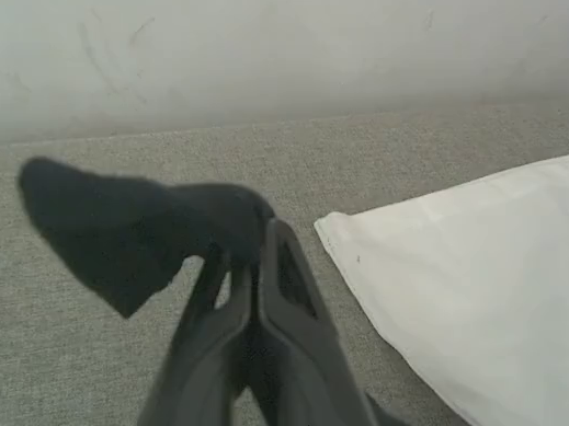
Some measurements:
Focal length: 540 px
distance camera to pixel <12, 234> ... 28.1 cm
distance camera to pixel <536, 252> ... 30.3 cm
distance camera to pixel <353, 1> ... 38.4 cm
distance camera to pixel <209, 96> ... 45.0 cm
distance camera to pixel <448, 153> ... 35.8 cm
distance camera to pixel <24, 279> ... 26.6 cm
